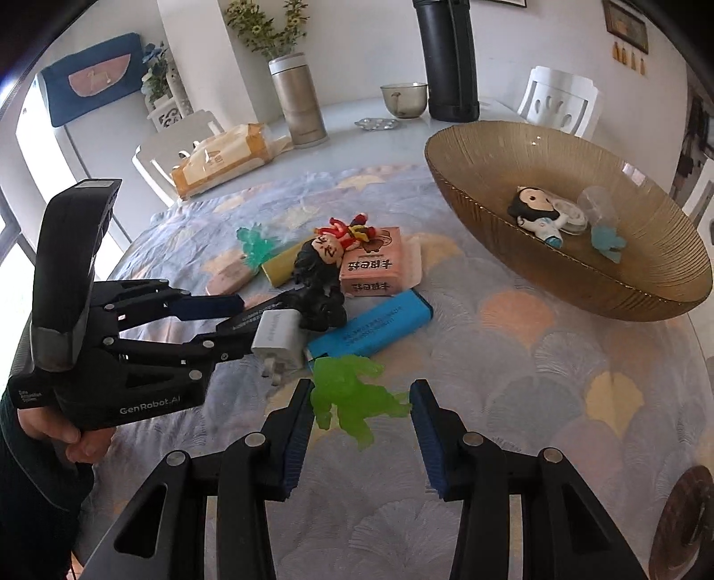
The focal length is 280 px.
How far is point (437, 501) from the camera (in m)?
0.106
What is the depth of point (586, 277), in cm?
9.2
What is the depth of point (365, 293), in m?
0.188
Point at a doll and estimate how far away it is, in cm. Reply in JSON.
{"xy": [531, 208], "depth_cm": 17.7}
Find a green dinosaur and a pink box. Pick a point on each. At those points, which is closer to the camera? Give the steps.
Green dinosaur: pixel (335, 377), depth ~ 11.2 cm
Pink box: pixel (370, 271), depth ~ 17.9 cm
Comparison: 11.2 < 17.9
Closer to the camera: green dinosaur
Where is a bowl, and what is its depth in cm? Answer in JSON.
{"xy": [405, 99], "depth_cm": 43.5}
